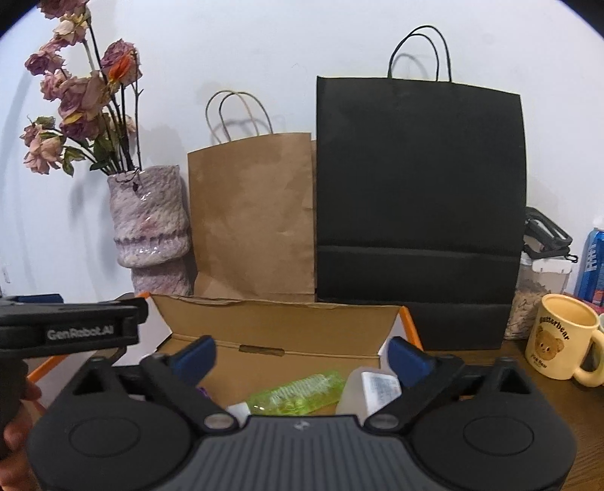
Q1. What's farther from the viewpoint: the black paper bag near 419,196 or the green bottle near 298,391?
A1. the black paper bag

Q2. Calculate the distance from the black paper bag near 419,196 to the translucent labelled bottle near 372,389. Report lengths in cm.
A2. approximately 20.5 centimetres

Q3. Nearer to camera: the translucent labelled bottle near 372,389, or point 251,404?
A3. the translucent labelled bottle near 372,389

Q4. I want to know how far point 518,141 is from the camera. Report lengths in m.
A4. approximately 0.220 metres

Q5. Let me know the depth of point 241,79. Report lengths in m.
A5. approximately 0.364 metres

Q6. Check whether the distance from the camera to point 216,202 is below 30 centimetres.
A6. no

